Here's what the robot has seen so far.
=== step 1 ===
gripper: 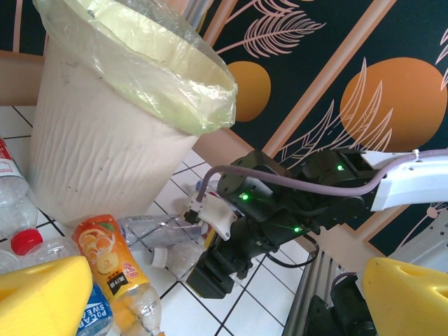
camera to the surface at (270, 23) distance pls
The surface at (270, 23) sits about 75.3 cm away.
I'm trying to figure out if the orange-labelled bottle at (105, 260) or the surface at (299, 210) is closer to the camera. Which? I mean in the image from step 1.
the surface at (299, 210)
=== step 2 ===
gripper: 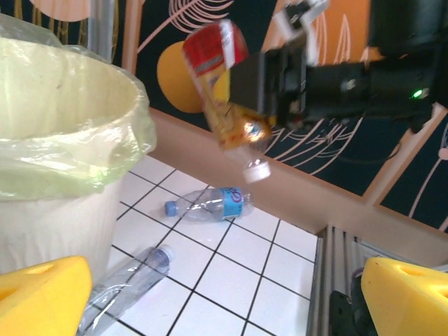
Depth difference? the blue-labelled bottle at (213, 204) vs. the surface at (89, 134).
35.7 cm.
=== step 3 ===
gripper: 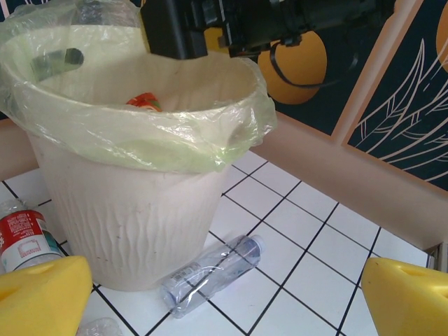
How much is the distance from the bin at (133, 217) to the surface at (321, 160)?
roughly 55.0 cm
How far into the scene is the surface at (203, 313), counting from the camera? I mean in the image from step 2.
43.9 cm from the camera.
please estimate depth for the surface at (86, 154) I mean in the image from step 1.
35.8 cm from the camera.
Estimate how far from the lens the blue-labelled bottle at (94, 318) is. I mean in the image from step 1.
About 29.6 cm.
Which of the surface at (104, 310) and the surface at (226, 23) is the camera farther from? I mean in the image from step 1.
I'd go with the surface at (226, 23).
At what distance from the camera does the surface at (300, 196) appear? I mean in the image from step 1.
Depth: 29.9 cm.
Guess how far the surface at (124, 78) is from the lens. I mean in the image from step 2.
It's about 36.1 cm away.
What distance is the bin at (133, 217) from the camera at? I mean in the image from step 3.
28.6 cm or so.
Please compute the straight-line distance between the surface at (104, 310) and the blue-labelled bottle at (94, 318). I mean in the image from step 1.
The distance is about 1.5 cm.
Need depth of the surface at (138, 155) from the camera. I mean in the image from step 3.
Looks like 22.6 cm.
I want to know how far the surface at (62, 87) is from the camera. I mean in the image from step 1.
32.5 cm, roughly.
